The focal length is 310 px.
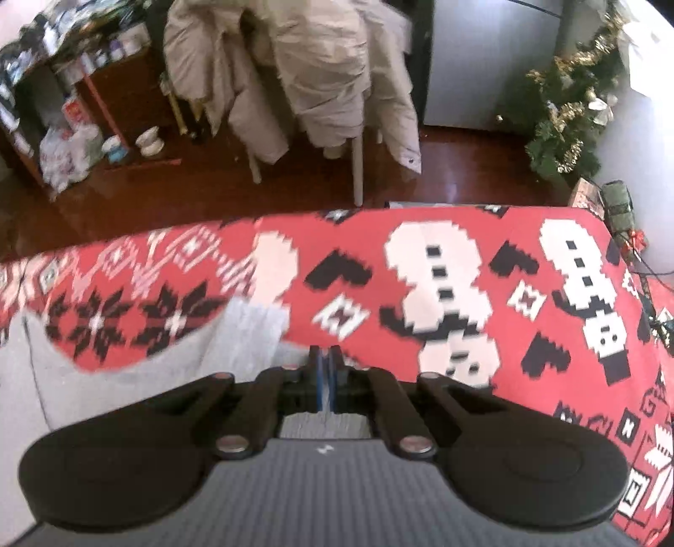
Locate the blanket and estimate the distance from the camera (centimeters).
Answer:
(548, 328), 16.5 centimeters

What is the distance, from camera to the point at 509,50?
73.7 centimetres

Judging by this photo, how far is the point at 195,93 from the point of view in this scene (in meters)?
0.608

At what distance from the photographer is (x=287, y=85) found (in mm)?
552

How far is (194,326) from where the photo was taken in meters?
0.192

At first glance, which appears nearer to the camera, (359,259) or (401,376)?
(401,376)

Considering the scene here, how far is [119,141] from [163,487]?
1.675m

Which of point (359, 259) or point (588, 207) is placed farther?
point (588, 207)

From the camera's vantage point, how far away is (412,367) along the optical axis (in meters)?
0.166

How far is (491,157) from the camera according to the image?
3.288 ft

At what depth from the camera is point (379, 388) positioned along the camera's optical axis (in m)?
0.083

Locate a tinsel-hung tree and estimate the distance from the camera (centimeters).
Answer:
(565, 126), 67.7 centimeters

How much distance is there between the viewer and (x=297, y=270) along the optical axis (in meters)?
0.208

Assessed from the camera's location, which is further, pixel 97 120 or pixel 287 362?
pixel 97 120

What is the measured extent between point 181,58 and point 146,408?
754 millimetres

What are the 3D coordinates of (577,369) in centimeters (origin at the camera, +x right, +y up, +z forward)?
(16.4, -5.9, 14.7)

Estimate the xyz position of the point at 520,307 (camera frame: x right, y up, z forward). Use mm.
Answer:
(128, -20, 176)

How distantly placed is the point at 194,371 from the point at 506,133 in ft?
4.534

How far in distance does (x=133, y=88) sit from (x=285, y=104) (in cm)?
87.7
